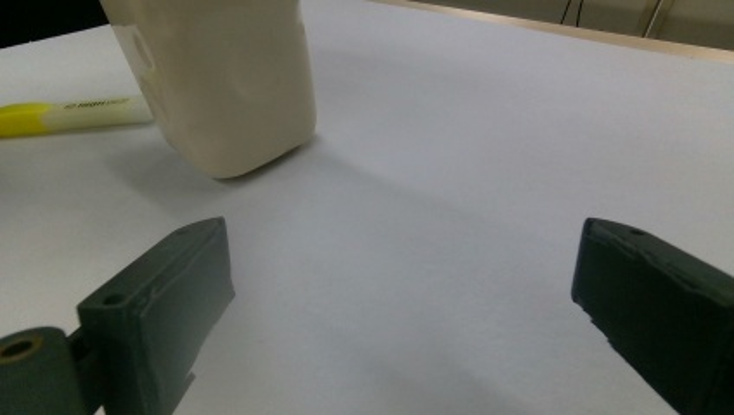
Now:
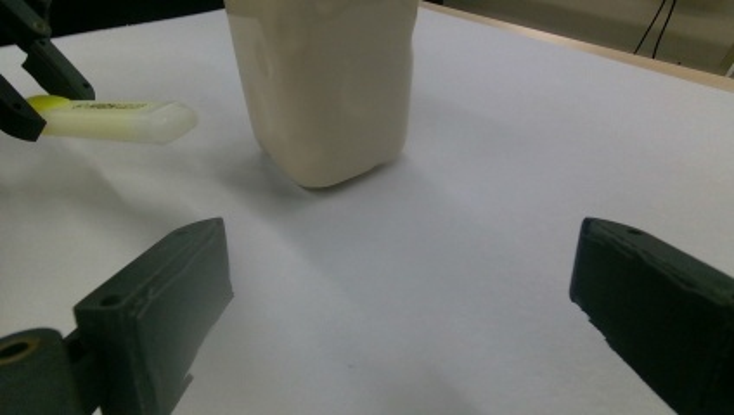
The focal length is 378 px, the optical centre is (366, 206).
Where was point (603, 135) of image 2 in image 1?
[510, 98]
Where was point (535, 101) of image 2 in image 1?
[449, 72]
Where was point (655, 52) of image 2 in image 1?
[578, 21]
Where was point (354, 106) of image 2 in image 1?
[249, 90]
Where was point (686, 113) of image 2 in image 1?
[585, 70]
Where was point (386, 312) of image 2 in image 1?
[298, 287]
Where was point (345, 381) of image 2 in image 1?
[255, 359]
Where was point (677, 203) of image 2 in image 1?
[574, 152]
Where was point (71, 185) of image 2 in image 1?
out of view
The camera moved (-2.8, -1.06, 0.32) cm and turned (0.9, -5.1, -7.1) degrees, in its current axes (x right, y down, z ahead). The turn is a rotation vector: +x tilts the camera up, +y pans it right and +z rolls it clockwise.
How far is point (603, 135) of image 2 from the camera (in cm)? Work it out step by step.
In image 1: (510, 98)
Lens distortion: small
Corrected for the turn = (510, 98) rotated by (-0.9, 5.1, 7.1) degrees = (562, 122)
Disparity in x = 562 - 603 = -41 px
Pixels from centre = 562 - 366 = 196 px
Depth = (focal length × move right - pixels from centre × move ahead) / disparity = (378 × (-2.8) - 196 × 0.32) / (-41) = (-1058.4 - 62.72) / (-41) = -1121.12 / (-41) = 27.3 cm
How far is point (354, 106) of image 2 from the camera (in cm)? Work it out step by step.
In image 1: (249, 90)
Lens distortion: small
Corrected for the turn = (249, 90) rotated by (-0.9, 5.1, 7.1) degrees = (300, 88)
Disparity in x = 300 - 354 = -54 px
Pixels from centre = 300 - 366 = -66 px
Depth = (focal length × move right - pixels from centre × move ahead) / disparity = (378 × (-2.8) - (-66) × 0.32) / (-54) = (-1058.4 - (-21.12)) / (-54) = -1037.28 / (-54) = 19.2 cm
